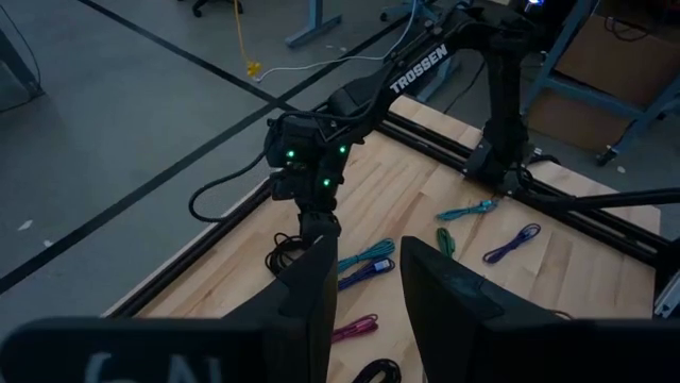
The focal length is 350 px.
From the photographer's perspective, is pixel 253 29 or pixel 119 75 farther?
pixel 253 29

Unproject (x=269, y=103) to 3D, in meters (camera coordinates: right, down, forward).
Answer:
(-0.502, -0.624, 2.362)

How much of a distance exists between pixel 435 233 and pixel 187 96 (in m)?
2.20

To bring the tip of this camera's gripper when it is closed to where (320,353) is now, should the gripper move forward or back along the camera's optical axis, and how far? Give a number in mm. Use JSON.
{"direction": "back", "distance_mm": 32}

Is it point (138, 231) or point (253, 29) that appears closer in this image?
point (138, 231)

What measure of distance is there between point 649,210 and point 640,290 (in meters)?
0.24

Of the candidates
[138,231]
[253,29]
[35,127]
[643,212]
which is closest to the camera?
[643,212]

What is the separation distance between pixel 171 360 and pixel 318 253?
2.23 inches

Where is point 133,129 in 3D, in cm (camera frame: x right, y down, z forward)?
(-128.3, -40.1, 209.6)

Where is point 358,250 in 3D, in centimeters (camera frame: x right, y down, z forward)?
(3.1, 10.7, 66.4)

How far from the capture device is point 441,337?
0.08 m

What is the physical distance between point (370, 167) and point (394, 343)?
399 millimetres

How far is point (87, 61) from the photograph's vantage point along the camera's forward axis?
2.52 metres

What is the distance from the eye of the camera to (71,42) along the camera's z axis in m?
2.65

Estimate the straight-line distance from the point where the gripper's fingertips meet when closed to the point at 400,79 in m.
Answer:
0.42

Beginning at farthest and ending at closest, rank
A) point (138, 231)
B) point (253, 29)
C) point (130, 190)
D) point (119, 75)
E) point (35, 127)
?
point (253, 29), point (119, 75), point (35, 127), point (130, 190), point (138, 231)

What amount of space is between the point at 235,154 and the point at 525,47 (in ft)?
5.80

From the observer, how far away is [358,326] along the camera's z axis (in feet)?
1.83

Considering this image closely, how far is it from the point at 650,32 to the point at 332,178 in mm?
2140

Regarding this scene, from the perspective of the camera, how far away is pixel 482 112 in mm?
2511

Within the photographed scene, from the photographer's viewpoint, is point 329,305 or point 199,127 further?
point 199,127

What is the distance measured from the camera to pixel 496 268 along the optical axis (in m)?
0.66

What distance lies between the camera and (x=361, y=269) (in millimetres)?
627

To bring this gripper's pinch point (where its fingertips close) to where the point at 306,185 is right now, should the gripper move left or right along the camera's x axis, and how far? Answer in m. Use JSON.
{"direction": "left", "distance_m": 0.067}

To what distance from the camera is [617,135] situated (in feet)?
7.06

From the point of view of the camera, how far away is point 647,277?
67.8 cm

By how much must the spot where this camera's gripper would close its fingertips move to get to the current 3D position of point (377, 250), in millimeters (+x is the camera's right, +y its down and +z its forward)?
(57, 87, 543)
